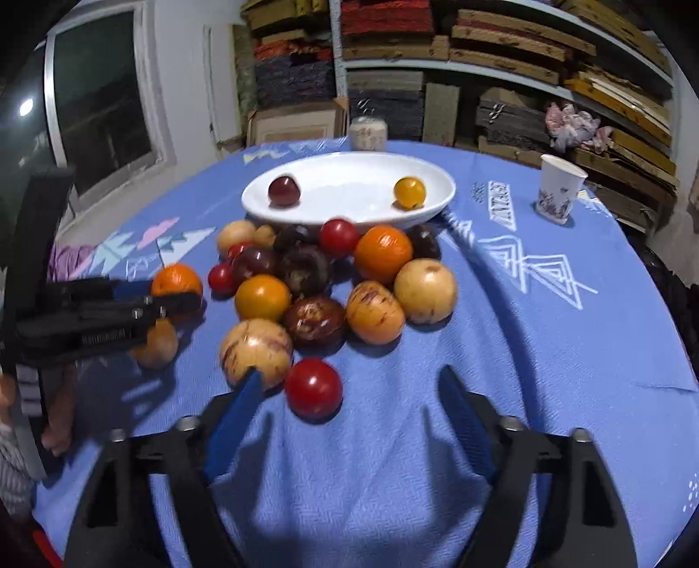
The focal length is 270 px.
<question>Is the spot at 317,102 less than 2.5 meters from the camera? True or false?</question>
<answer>True.</answer>
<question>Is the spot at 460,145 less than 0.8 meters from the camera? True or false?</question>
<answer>False.</answer>
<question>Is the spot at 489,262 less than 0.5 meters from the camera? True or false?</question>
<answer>True.</answer>
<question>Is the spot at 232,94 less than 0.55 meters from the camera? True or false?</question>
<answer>False.</answer>
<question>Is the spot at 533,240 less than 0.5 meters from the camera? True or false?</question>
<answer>True.</answer>
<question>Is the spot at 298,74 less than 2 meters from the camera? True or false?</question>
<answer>True.</answer>
